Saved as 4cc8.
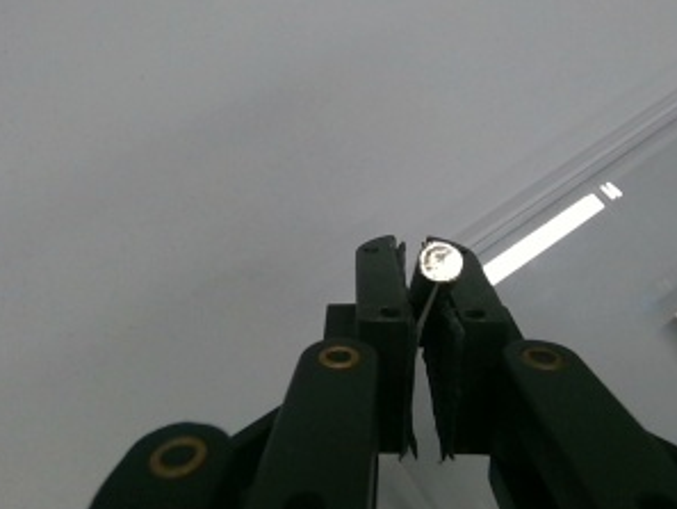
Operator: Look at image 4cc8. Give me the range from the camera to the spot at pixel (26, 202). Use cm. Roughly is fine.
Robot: 16 centimeters
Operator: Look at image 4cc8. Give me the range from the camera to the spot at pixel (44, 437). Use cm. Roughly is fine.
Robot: 13 centimeters
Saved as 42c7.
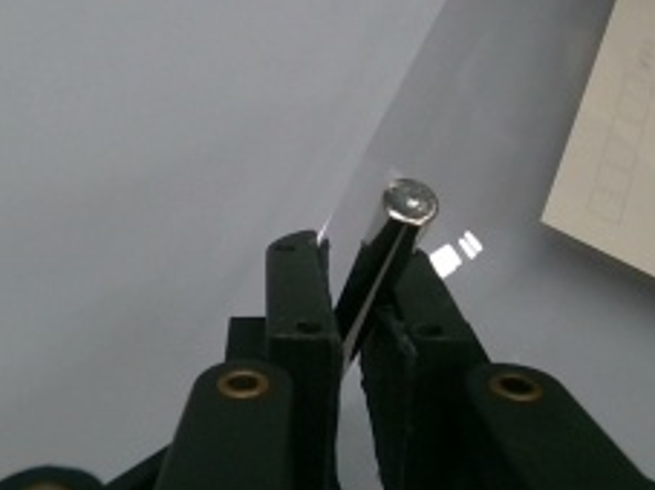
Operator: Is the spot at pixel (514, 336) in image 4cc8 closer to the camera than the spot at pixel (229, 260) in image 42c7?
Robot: yes
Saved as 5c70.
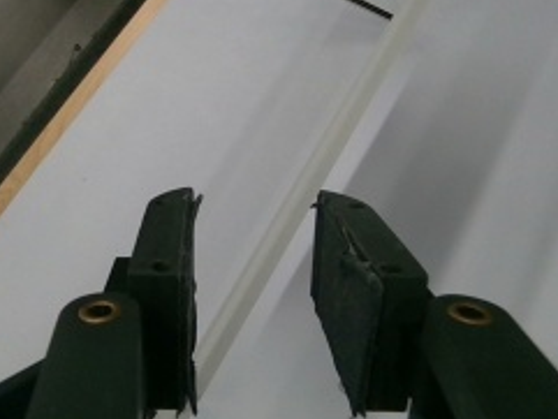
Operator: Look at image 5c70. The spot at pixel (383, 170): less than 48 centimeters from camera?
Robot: yes
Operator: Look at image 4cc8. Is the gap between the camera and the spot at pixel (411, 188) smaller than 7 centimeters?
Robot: no
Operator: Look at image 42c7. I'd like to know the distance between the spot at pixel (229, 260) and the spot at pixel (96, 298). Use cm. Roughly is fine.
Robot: 3 centimeters
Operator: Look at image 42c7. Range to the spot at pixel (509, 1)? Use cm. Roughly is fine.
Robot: 25 centimeters
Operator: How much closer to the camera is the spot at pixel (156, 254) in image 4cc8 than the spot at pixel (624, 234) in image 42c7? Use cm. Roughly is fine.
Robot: 3 centimeters
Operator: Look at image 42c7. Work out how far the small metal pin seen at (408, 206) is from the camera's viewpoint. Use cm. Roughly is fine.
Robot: 8 centimeters
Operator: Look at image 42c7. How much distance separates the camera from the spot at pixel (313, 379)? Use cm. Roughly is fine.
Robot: 8 centimeters
